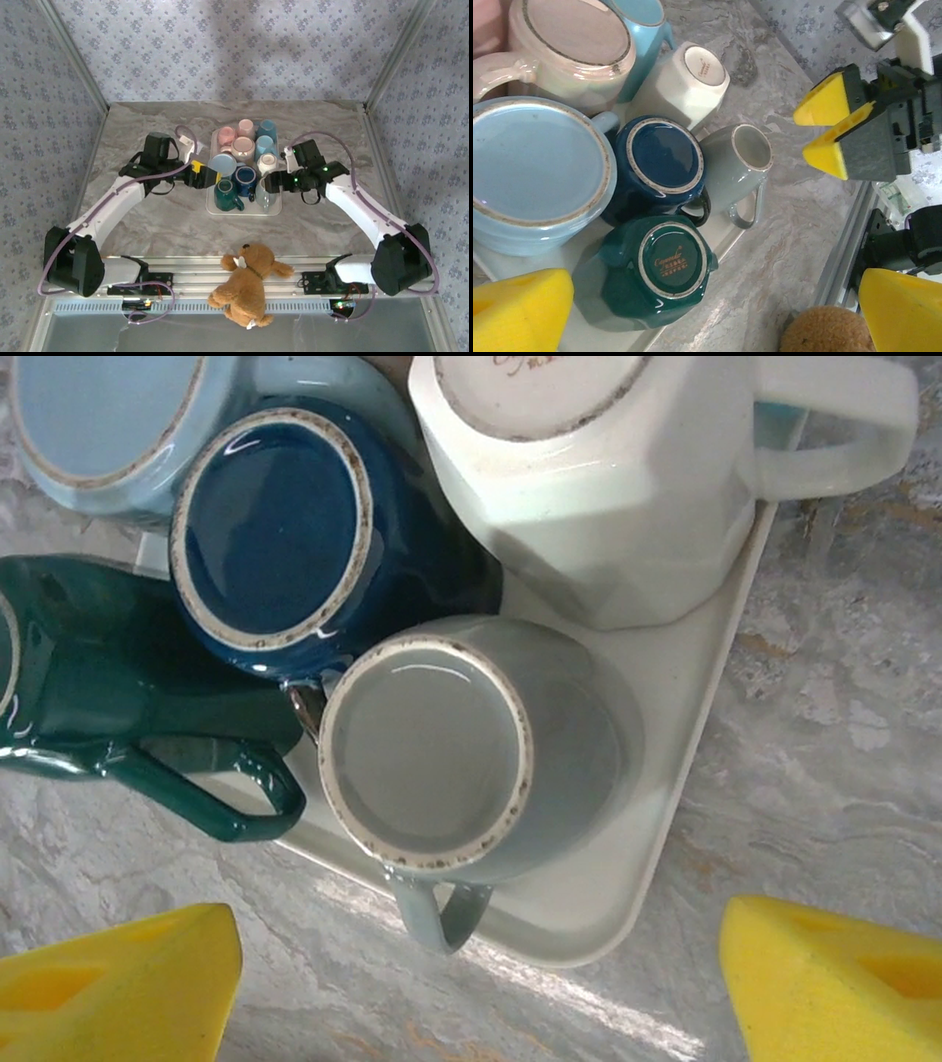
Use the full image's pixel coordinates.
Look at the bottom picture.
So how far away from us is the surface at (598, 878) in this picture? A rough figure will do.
Maybe 0.21 m.

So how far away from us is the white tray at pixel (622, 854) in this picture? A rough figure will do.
Around 0.21 m.

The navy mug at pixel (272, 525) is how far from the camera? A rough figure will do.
Somewhere near 0.17 m.

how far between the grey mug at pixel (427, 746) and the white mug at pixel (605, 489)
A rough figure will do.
Just about 0.06 m.

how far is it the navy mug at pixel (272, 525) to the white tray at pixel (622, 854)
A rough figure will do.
The distance is about 0.16 m.

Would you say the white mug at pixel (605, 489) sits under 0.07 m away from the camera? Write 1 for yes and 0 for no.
0

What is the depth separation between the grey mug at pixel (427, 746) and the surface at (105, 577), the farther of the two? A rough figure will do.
It's 0.05 m deeper.

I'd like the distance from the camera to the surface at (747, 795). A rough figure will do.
The surface at (747, 795) sits about 0.20 m away.

